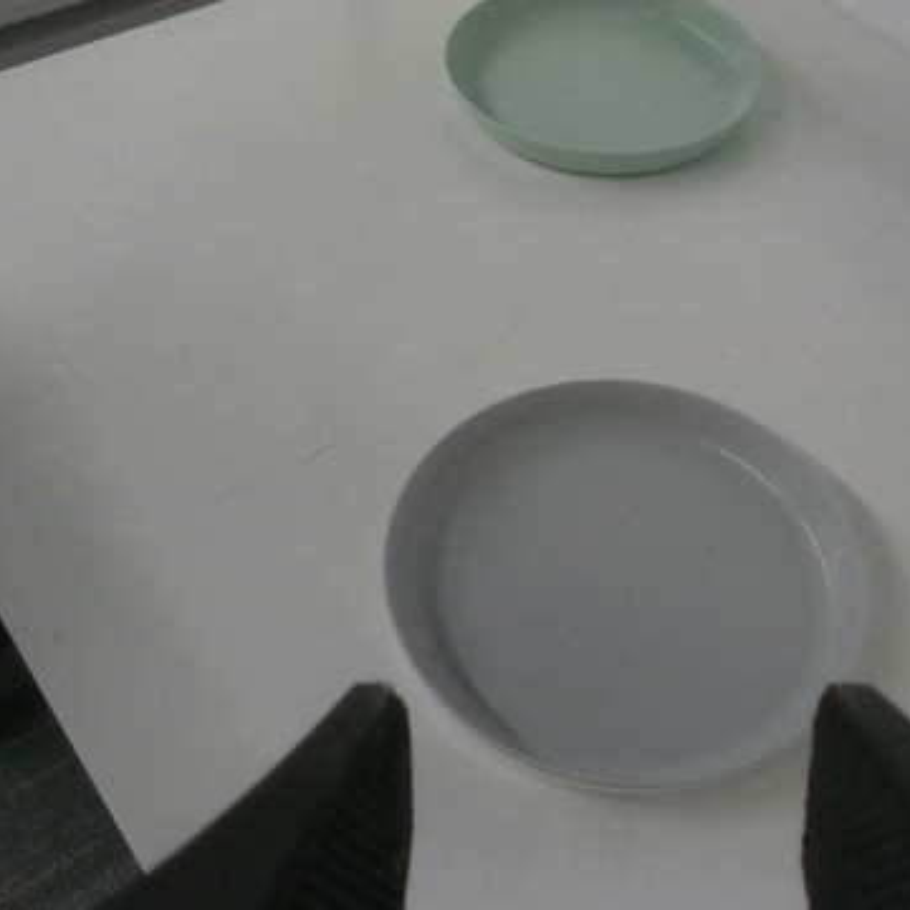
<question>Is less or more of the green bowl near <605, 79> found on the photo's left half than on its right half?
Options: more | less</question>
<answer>less</answer>
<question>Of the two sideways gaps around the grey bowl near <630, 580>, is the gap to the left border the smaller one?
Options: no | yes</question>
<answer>no</answer>
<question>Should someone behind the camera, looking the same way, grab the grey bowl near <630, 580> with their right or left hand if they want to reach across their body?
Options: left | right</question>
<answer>left</answer>
